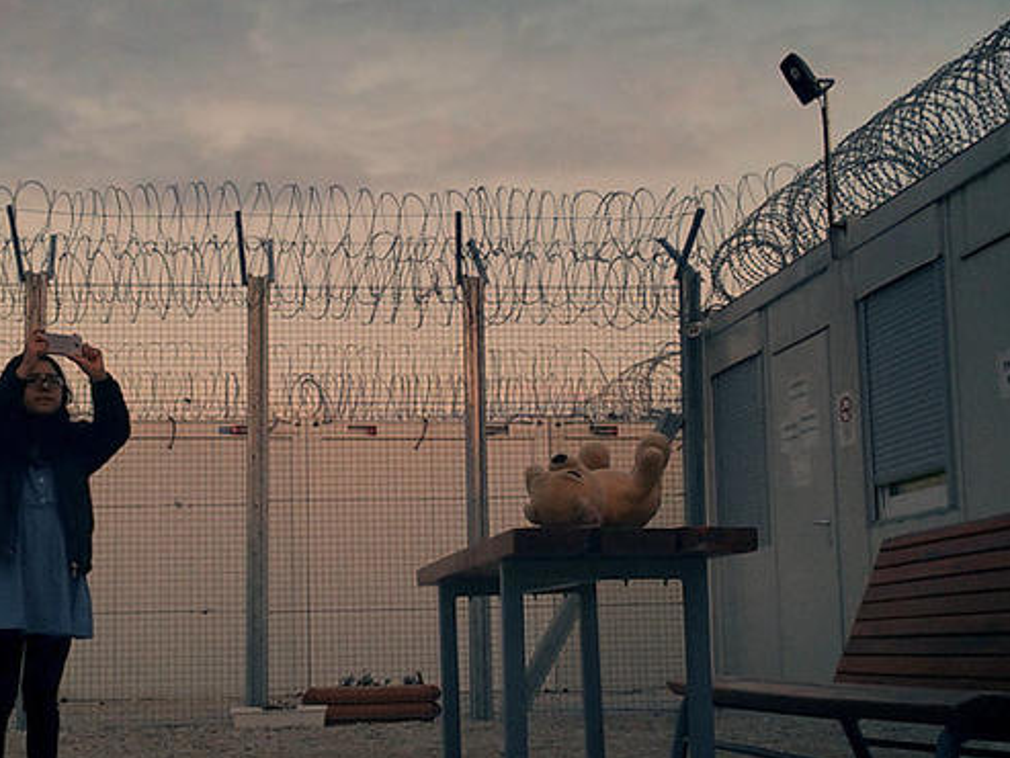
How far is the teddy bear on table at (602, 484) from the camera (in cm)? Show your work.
Opposite edges: (524, 478), (664, 478)
True size ≈ 37.7 cm
Size in pixels = 664 - 524 = 140 px
Focal length ≈ 1390 px
Distance from the camera = focal length * true size / size in pixels = 1390 * 37.7 / 140 = 374.3 cm
